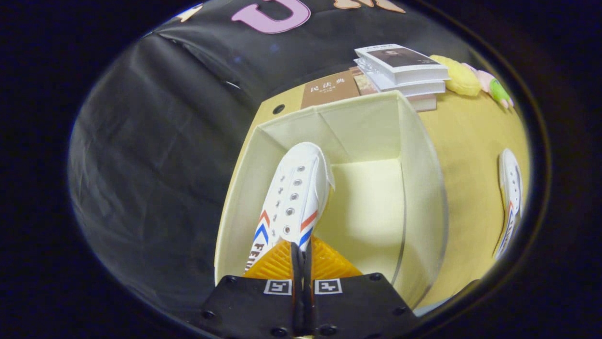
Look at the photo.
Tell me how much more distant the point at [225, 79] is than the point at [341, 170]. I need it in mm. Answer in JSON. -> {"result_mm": 387}
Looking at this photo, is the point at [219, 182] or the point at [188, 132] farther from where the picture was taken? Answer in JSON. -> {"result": "point at [219, 182]"}
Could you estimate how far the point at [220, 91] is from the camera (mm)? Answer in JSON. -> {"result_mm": 674}
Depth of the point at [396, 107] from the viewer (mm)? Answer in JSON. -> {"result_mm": 131}
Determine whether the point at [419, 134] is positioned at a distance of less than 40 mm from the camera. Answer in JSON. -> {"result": false}
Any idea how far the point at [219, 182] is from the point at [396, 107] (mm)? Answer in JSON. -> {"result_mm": 768}
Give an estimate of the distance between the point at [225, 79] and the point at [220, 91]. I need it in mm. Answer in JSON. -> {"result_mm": 100}
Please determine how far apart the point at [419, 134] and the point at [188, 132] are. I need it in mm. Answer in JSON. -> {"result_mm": 797}
